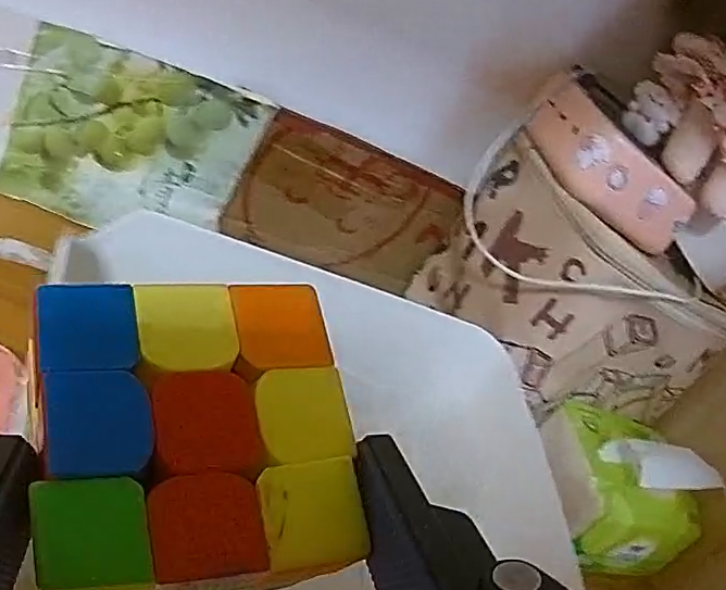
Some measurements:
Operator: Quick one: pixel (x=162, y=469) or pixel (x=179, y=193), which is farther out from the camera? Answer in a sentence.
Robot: When pixel (x=179, y=193) and pixel (x=162, y=469) are compared by camera distance, the farther is pixel (x=179, y=193).
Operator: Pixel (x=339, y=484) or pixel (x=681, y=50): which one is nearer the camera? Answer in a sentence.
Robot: Of pixel (x=339, y=484) and pixel (x=681, y=50), the lower depth value goes to pixel (x=339, y=484).
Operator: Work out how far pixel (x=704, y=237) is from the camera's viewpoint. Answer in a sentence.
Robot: From the viewpoint of this photo, pixel (x=704, y=237) is 0.410 m away.
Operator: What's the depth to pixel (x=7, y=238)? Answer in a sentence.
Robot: Pixel (x=7, y=238) sits 0.342 m from the camera.
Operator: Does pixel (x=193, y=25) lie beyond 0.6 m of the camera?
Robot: nope
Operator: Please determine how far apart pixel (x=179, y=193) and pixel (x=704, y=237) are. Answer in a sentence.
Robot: In the real scene, pixel (x=179, y=193) and pixel (x=704, y=237) are separated by 0.360 m, point to point.
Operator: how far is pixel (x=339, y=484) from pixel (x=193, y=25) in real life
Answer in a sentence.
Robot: From pixel (x=193, y=25) to pixel (x=339, y=484) it is 0.329 m.
